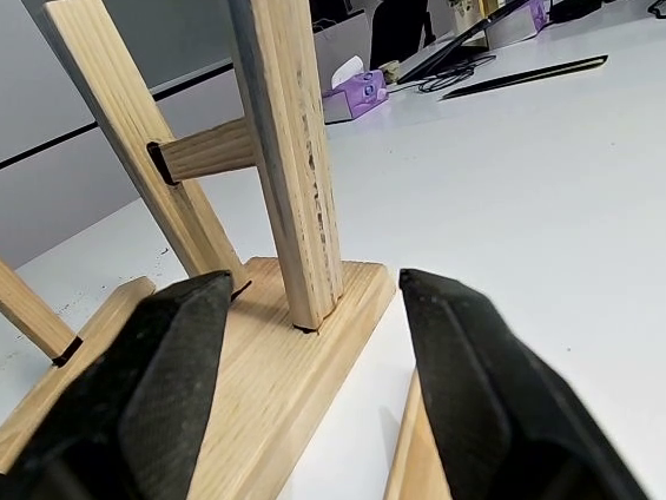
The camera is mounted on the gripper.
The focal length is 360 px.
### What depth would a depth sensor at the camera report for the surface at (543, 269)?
20.9 centimeters

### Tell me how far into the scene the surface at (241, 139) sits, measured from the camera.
18.1 centimeters

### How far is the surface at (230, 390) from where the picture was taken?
18.8 centimeters

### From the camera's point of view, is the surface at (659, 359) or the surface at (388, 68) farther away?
the surface at (388, 68)

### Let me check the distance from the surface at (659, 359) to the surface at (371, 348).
12.6 centimeters

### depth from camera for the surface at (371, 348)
20.7 centimeters

